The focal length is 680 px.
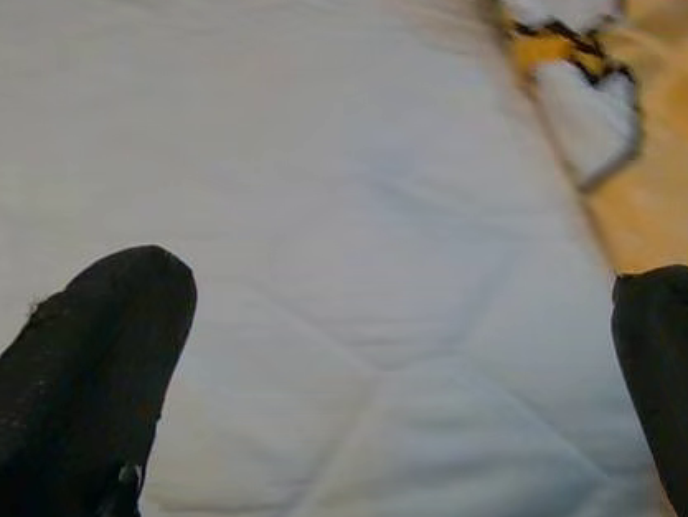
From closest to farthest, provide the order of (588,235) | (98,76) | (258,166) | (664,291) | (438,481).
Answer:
(664,291)
(438,481)
(588,235)
(258,166)
(98,76)

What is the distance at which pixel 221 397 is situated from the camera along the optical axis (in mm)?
317

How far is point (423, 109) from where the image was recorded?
0.47 metres

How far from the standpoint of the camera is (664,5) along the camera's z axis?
43.1 centimetres

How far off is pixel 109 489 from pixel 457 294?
28.4 cm

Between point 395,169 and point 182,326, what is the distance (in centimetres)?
33.4

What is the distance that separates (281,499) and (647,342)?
0.24m

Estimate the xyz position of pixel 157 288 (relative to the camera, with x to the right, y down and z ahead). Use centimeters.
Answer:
(-2.4, 0.4, 8.8)

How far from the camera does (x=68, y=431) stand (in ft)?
0.21

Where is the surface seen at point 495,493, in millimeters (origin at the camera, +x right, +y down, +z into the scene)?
(69, 106, 307)

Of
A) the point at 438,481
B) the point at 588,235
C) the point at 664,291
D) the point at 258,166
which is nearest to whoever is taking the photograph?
the point at 664,291

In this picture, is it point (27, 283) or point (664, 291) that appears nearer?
point (664, 291)

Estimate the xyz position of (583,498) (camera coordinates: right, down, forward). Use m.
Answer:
(0.110, 0.110, 0.312)

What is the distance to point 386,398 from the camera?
31.6 cm

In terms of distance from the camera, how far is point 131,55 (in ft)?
1.88

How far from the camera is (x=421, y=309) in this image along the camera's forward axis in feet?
1.12

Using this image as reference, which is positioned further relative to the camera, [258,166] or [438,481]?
[258,166]

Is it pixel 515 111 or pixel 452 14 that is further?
pixel 452 14

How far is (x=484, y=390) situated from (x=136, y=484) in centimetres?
25.5

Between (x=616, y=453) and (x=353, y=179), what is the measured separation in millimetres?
211

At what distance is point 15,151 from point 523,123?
353mm

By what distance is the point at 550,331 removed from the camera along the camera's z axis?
0.33 m

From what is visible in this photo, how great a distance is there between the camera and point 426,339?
0.33m
